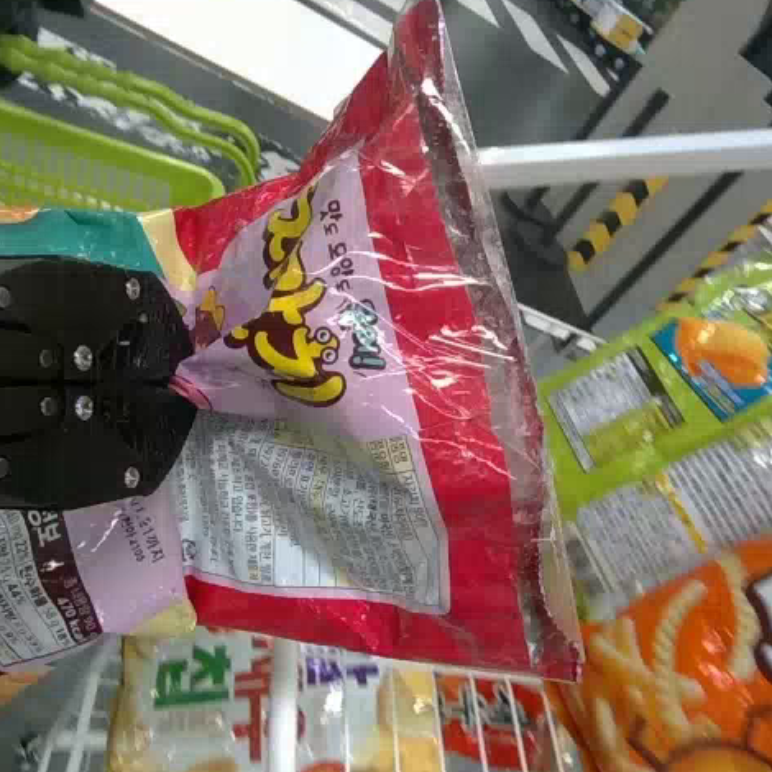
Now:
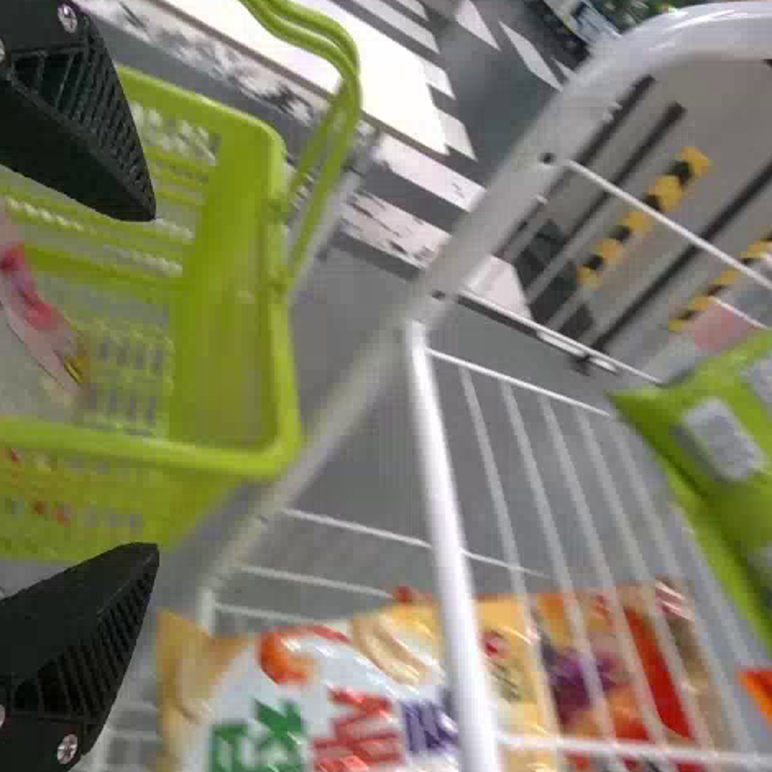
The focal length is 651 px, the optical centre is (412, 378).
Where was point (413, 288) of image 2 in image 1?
hidden
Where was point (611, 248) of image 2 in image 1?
[599, 233]
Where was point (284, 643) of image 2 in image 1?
hidden
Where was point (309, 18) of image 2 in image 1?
[217, 126]
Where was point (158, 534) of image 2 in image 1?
hidden
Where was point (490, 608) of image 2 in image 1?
hidden
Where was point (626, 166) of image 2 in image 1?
hidden
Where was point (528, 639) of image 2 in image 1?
hidden
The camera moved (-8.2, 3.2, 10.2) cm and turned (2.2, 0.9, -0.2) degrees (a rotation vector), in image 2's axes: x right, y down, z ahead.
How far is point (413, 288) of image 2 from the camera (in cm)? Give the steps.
In image 1: hidden, so can't triangulate
Depth by eye: about 29.8 cm
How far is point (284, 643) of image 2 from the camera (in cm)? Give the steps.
In image 1: hidden, so can't triangulate
Depth by eye: about 39.6 cm
